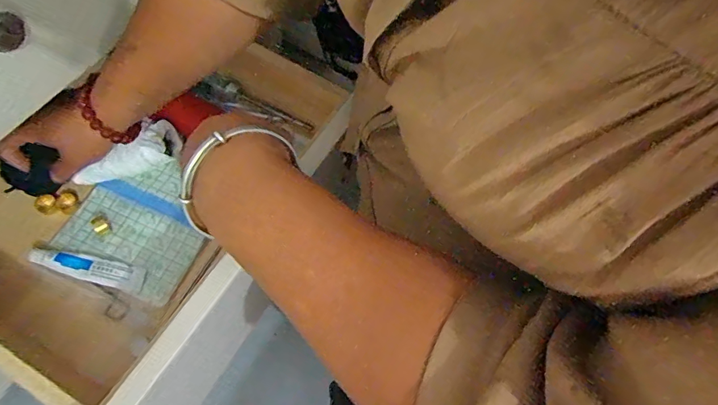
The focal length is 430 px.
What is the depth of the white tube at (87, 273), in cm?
41.0
